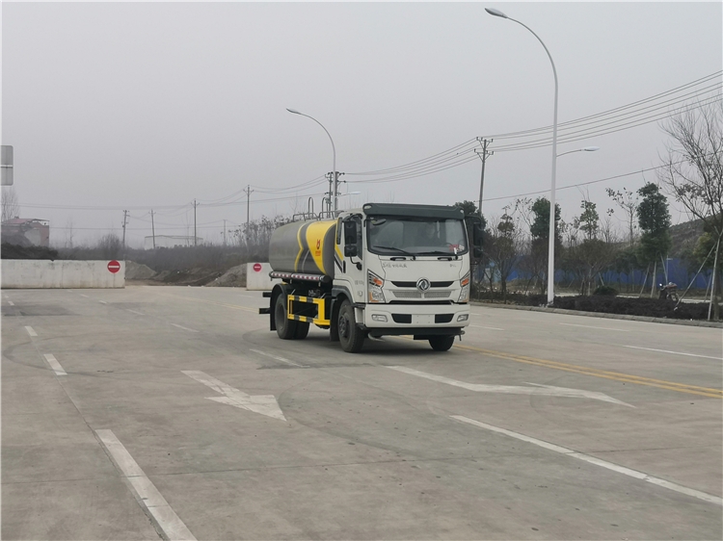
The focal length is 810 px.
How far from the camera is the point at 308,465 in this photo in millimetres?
6992

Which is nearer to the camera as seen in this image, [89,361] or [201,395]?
[201,395]

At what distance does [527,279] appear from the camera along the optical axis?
46.6 meters

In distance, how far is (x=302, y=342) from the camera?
1867cm

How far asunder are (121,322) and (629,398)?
16.1 meters

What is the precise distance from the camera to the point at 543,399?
1060 cm

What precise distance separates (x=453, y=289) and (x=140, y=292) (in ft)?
110

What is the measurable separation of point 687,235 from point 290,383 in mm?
64822

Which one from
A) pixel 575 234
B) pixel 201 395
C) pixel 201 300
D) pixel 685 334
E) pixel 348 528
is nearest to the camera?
pixel 348 528

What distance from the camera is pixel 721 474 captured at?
6879mm

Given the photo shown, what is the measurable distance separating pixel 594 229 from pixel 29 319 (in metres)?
34.9

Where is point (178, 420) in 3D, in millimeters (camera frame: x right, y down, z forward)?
(-2028, 1664, 9016)

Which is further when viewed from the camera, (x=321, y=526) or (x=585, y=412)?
(x=585, y=412)

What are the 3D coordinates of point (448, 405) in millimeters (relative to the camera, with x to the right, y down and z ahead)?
(1083, 1681, 10078)

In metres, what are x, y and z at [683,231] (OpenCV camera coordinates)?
(29.33, -3.55, 73.88)

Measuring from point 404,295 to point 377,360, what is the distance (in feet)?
4.33

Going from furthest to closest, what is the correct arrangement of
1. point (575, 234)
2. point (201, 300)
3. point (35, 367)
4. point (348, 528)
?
point (575, 234), point (201, 300), point (35, 367), point (348, 528)

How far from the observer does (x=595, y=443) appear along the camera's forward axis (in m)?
8.02

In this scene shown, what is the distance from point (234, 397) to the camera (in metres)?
10.6

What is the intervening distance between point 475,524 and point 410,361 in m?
9.39

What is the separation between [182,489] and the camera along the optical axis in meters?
6.16

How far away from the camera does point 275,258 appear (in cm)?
2038

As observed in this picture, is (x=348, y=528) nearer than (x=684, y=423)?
Yes
